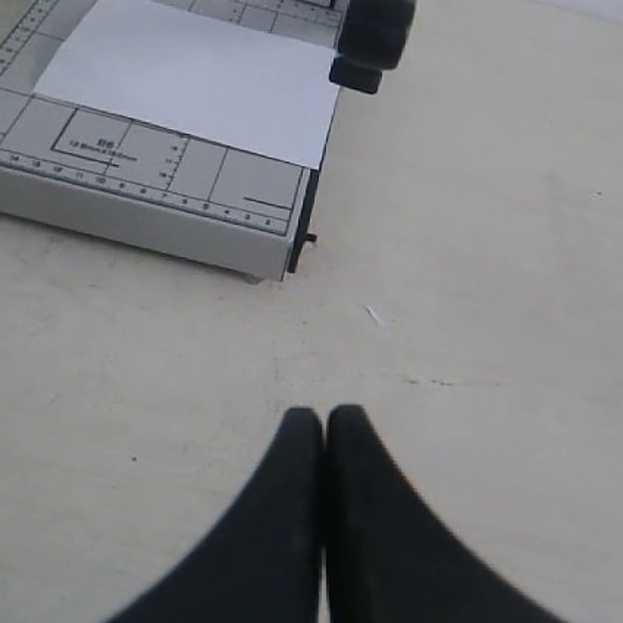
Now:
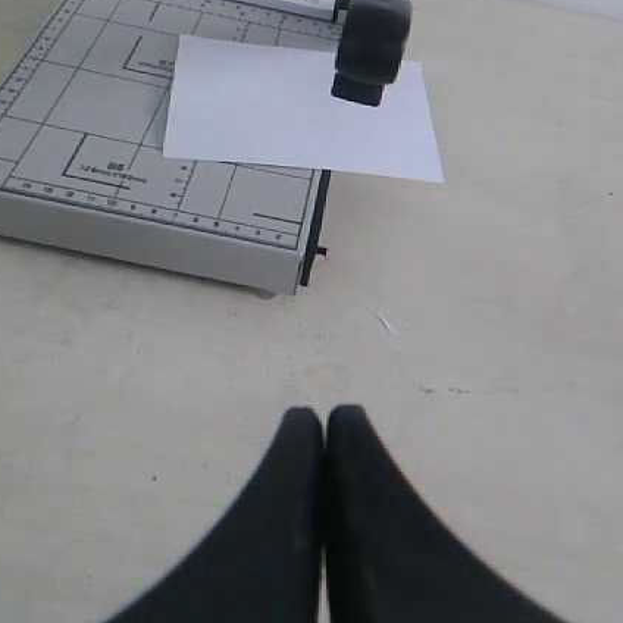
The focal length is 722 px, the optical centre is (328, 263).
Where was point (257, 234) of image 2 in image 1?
[247, 218]
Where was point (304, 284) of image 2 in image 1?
[292, 270]
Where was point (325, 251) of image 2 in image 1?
[314, 239]
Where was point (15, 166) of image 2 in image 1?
[2, 139]
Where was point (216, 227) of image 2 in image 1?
[205, 209]
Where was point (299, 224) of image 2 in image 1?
[289, 209]
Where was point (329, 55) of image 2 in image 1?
[326, 40]
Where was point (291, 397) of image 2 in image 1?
[275, 383]
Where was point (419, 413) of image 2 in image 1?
[402, 404]
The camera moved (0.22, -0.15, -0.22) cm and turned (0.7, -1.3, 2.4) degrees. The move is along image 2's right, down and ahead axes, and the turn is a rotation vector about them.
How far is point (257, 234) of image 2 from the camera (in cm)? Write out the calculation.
Match in image 1: (247, 218)
Lens distortion: small
With the camera's turn undone = (247, 218) rotated by (-0.7, 1.3, -2.4) degrees = (262, 230)
Shift in x = 262 - 257 = 5 px, too small to triangulate
Depth ~ 34.7 cm
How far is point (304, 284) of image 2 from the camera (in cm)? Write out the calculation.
Match in image 1: (292, 270)
Lens distortion: small
With the camera's turn undone = (292, 270) rotated by (-0.7, 1.3, -2.4) degrees = (309, 280)
Shift in x = 309 - 304 = 5 px, too small to triangulate
Depth ~ 37.2 cm
